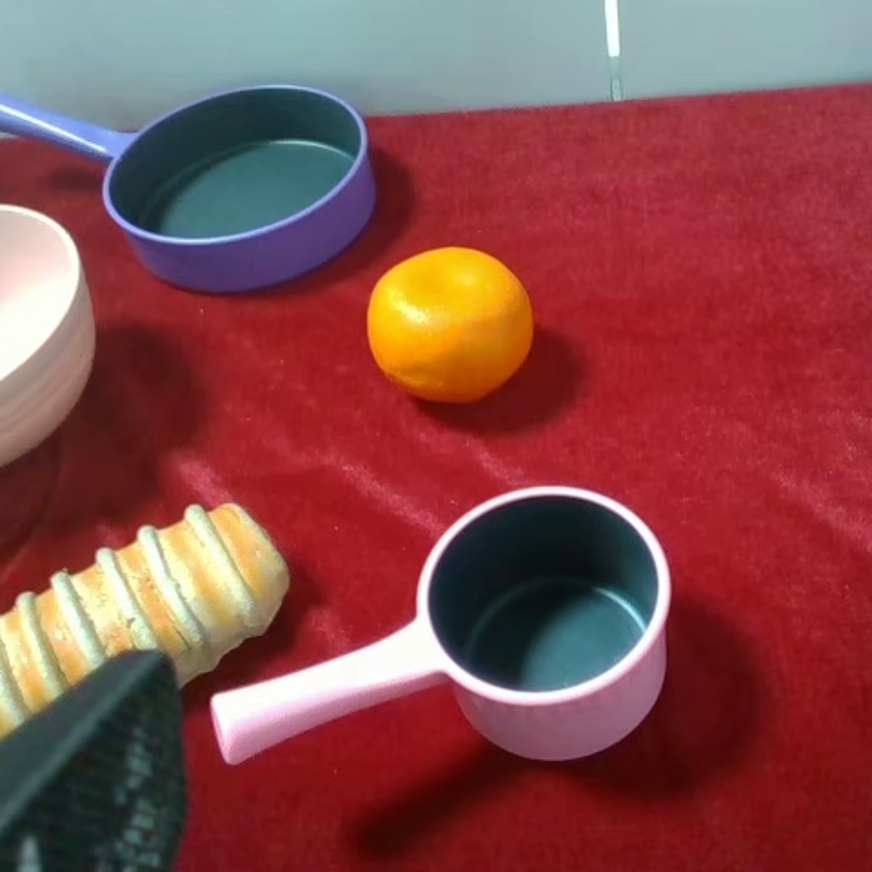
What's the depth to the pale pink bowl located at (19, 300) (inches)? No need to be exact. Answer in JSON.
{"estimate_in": 22}
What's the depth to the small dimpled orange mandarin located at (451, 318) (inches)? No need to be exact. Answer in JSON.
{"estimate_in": 18}
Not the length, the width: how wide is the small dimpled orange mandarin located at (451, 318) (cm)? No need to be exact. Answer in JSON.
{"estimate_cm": 7}
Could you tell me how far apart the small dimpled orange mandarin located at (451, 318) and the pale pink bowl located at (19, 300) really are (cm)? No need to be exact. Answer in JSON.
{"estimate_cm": 23}
